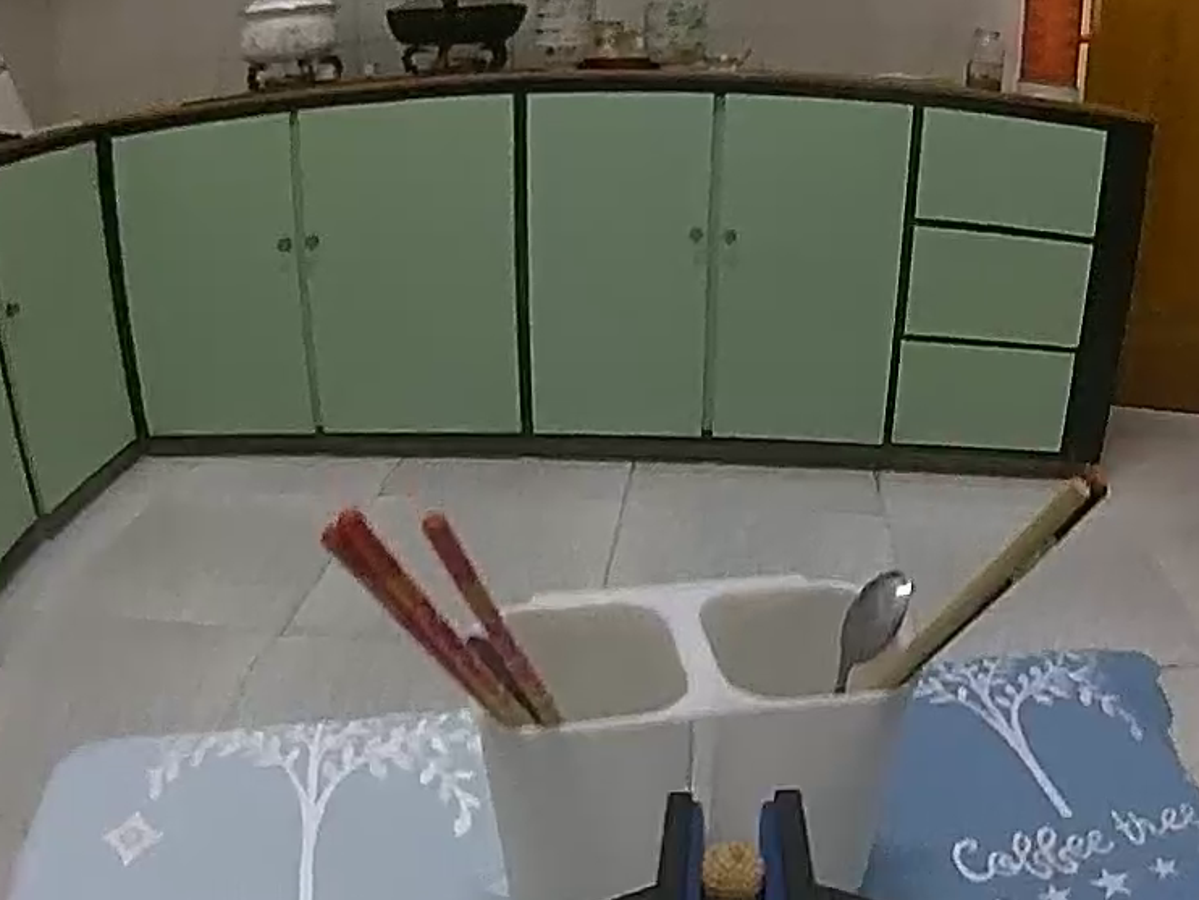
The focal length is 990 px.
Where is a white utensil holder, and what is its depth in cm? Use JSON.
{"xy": [697, 687], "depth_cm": 31.9}
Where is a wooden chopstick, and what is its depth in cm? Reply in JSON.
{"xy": [1073, 496], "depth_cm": 26.9}
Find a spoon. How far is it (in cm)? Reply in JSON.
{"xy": [876, 613], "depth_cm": 36.2}
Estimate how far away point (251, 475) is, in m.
1.914
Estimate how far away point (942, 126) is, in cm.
166.8
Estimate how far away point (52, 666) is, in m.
1.298
